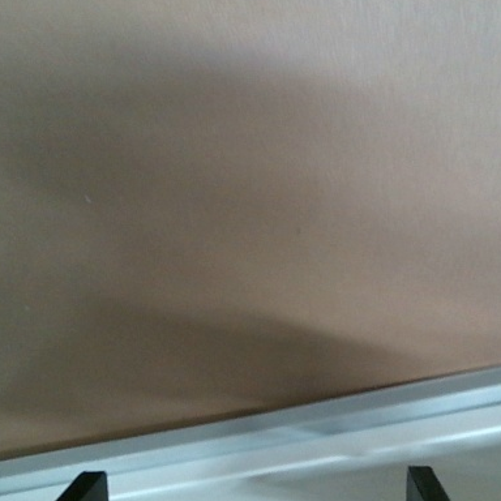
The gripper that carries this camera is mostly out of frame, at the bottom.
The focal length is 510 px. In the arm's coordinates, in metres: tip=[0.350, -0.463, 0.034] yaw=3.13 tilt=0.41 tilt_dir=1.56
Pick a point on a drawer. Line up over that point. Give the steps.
Drawer: at (264, 429)
Where the gripper would land: (264, 418)
Offset right in the image ≈ 0.000 m
Offset up in the image ≈ -0.003 m
Image right, in the arm's axes = (cos(yaw), sin(yaw)) = (cos(3.13), sin(3.13)) = (-1.000, 0.012)
Image up, in the arm's axes = (-sin(yaw), cos(yaw)) = (-0.012, -1.000)
Move = offset right * image right + offset up * image up = 0.000 * (-1.000, 0.012) + (-0.003) * (-0.012, -1.000) = (0.000, 0.003) m
New position = tip + move = (0.350, -0.463) + (0.000, 0.003) = (0.350, -0.460) m
Distance to move = sqrt(0.000^2 + 0.003^2) = 0.003 m
Lined up before the move (within 0.02 m)? 0.003 < 0.02, so yes
